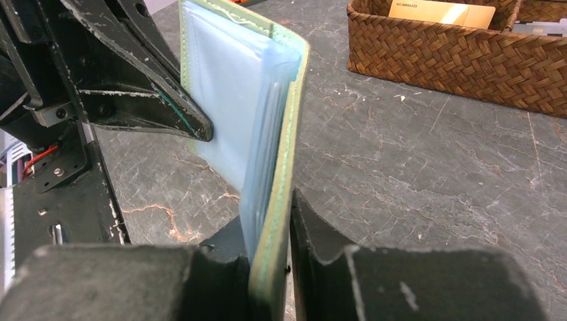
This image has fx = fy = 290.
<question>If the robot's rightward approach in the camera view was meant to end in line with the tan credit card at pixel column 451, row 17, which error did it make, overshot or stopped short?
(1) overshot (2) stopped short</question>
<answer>(2) stopped short</answer>
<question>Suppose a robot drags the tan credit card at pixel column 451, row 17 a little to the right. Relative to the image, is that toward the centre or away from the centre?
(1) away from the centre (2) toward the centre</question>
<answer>(1) away from the centre</answer>
